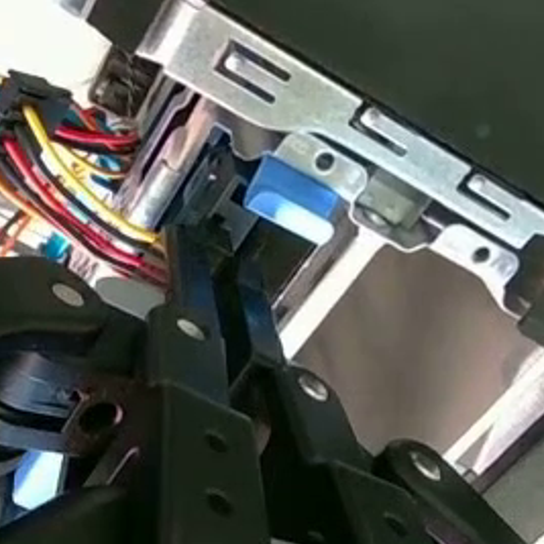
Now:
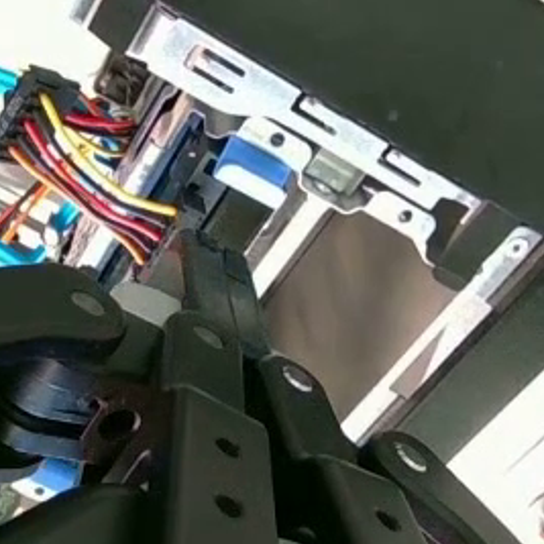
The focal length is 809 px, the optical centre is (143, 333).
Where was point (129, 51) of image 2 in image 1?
[139, 50]
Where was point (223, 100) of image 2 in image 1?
[260, 112]
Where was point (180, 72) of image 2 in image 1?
[205, 76]
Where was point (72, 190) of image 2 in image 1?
[61, 220]
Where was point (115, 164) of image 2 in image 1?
[115, 186]
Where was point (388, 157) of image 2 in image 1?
[469, 184]
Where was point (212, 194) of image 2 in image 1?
[241, 227]
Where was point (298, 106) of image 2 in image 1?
[358, 120]
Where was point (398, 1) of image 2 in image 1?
out of view
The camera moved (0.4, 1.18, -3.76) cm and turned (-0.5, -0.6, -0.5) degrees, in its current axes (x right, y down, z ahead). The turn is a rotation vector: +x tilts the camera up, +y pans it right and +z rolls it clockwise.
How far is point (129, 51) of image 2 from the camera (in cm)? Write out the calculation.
Match in image 1: (139, 50)
Lens distortion: small
Without the rotation = (139, 50) rotated by (0.5, 0.6, 0.5) degrees = (150, 42)
Parallax in x = 150 − 129 = 21 px
Pixels from centre = 150 − 143 = 7 px
Depth = (focal length × move right − pixels from centre × move ahead) ÷ parallax = (809 × 0.4 − 7 × (-3.76)) ÷ 21 = (323.6 − (-26.32)) ÷ 21 = 349.92 ÷ 21 = 16.7 cm
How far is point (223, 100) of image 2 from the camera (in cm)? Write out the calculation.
Match in image 1: (260, 112)
Lens distortion: small
Without the rotation = (260, 112) rotated by (0.5, 0.6, 0.5) degrees = (271, 105)
Parallax in x = 271 − 223 = 48 px
Pixels from centre = 271 − 143 = 128 px
Depth = (focal length × move right − pixels from centre × move ahead) ÷ parallax = (809 × 0.4 − 128 × (-3.76)) ÷ 48 = (323.6 − (-481.28)) ÷ 48 = 804.88 ÷ 48 = 16.8 cm
